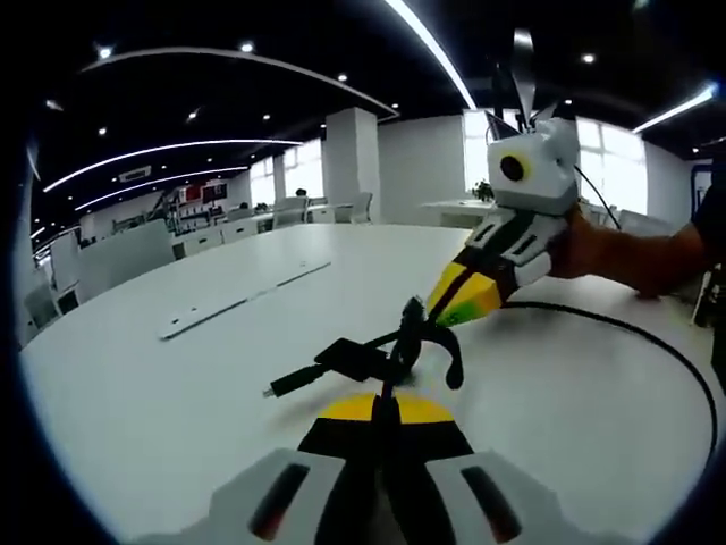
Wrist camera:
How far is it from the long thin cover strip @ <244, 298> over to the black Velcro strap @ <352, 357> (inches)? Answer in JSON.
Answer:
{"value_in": 7.7}
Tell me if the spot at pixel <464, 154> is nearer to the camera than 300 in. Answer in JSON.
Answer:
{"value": true}
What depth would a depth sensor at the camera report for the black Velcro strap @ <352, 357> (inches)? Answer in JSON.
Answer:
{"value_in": 6.8}
